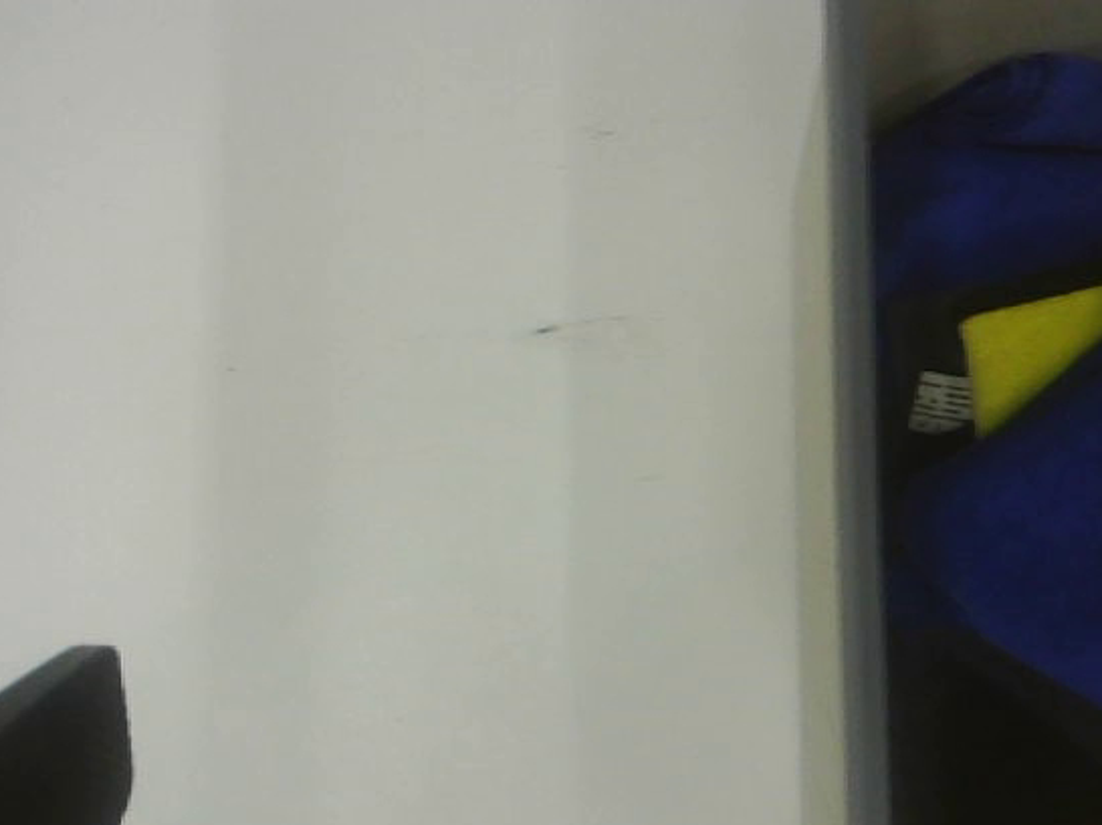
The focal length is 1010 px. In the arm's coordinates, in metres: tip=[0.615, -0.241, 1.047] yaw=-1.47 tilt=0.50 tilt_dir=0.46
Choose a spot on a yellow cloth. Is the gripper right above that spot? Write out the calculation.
Yellow cloth: at (1026, 343)
Spot straight below the gripper: (624, 596)
Error right in the picture ≈ 0.135 m
Error up in the picture ≈ 0.088 m
Picture right, in the arm's axes = (cos(yaw), sin(yaw)) = (cos(-1.47), sin(-1.47)) = (0.101, -0.995)
Picture up, in the arm's axes = (-sin(yaw), cos(yaw)) = (0.995, 0.101)
Move = error right × picture right + error up × picture up = 0.135 × (0.101, -0.995) + 0.088 × (0.995, 0.101) = (0.101, -0.125) m
New position = tip + move = (0.615, -0.241) + (0.101, -0.125) = (0.716, -0.366) m
Distance to move = √(0.101² + (-0.125)²) = 0.161 m
Lined up (within 0.02 m)? 0.161 ≥ 0.02, so no
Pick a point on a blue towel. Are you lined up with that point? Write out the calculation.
Blue towel: at (1032, 525)
Spot straight below the gripper: (624, 596)
Error right in the picture ≈ 0.130 m
Error up in the picture ≈ 0.028 m
Picture right, in the arm's axes = (cos(yaw), sin(yaw)) = (cos(-1.47), sin(-1.47)) = (0.101, -0.995)
Picture up, in the arm's axes = (-sin(yaw), cos(yaw)) = (0.995, 0.101)
Move = error right × picture right + error up × picture up = 0.130 × (0.101, -0.995) + 0.028 × (0.995, 0.101) = (0.041, -0.127) m
New position = tip + move = (0.615, -0.241) + (0.041, -0.127) = (0.656, -0.368) m
Distance to move = √(0.041² + (-0.127)²) = 0.133 m
Lined up (within 0.02 m)? 0.133 ≥ 0.02, so no
